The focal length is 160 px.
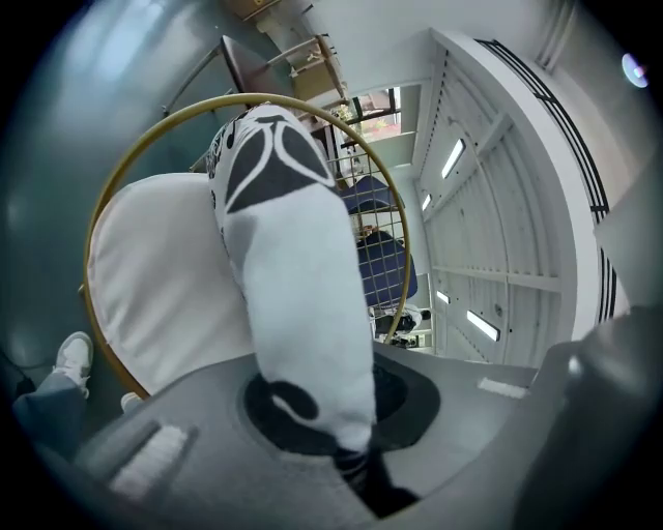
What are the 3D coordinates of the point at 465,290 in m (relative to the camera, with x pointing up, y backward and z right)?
(-0.662, -3.067, 3.204)

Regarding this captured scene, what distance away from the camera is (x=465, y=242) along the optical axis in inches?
110.15

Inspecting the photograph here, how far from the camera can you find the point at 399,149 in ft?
12.242

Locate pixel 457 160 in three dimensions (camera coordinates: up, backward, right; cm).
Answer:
(171.0, -192.0, 209.0)

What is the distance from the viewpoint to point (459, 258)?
3195 mm

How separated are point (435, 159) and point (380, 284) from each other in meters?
4.413

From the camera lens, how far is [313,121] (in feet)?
7.407

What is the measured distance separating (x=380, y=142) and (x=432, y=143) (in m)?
1.362

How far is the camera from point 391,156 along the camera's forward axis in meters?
4.053

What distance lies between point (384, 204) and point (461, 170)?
2971 mm

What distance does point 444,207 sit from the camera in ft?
11.567

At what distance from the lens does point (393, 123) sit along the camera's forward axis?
2862 mm

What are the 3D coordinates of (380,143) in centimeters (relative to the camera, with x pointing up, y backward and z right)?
(325.0, -353.6, 131.2)

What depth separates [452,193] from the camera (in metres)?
2.829

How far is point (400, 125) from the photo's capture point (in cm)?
289.1

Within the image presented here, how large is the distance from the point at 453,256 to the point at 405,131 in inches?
135.85
